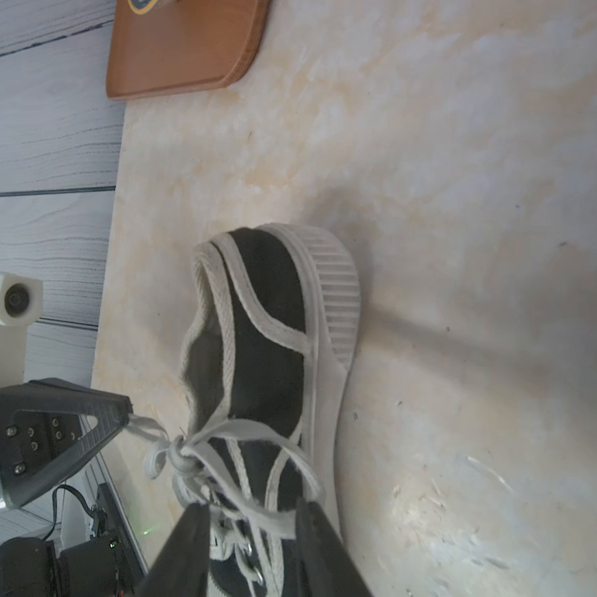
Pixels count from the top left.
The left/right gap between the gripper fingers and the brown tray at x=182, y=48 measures 2.8 in left.
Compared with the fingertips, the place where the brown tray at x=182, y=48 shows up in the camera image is higher.
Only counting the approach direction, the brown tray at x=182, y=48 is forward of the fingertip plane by 13.0 in.
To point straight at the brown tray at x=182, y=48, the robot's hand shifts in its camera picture up.
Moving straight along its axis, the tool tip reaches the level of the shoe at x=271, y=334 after 2.4 in.
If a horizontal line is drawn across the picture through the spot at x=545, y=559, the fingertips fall above it.
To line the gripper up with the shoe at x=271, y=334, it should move 0.3 in right and 0.7 in up.
